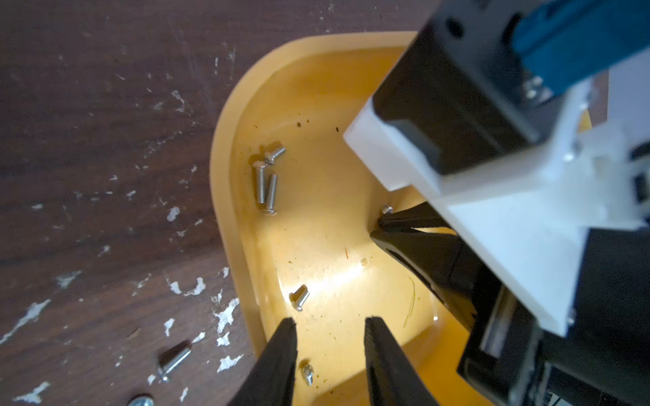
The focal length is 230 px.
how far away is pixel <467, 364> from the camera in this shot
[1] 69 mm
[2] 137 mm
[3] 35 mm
[1] 69 mm
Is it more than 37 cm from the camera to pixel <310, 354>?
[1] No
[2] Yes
[1] No
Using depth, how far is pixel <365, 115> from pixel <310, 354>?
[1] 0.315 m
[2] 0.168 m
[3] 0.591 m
[2] 0.168 m
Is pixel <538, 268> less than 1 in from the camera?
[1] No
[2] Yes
[1] No
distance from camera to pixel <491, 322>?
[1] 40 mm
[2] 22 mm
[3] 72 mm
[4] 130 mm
[3] 72 mm
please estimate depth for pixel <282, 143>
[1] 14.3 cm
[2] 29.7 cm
[1] 14.3 cm
